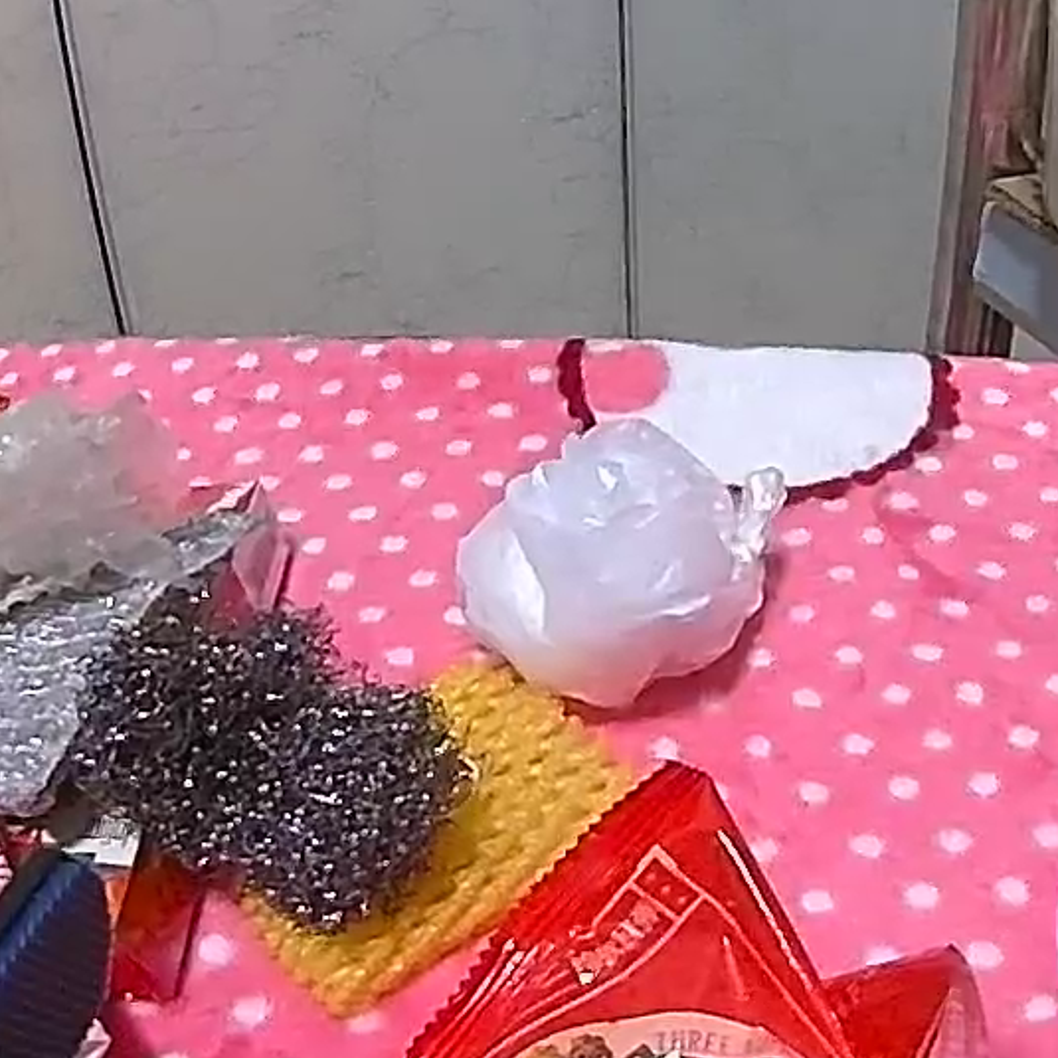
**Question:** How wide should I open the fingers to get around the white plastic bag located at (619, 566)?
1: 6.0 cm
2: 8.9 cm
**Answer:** 1: 6.0 cm

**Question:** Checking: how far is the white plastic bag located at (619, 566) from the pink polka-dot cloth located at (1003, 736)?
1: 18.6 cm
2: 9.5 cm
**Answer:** 2: 9.5 cm

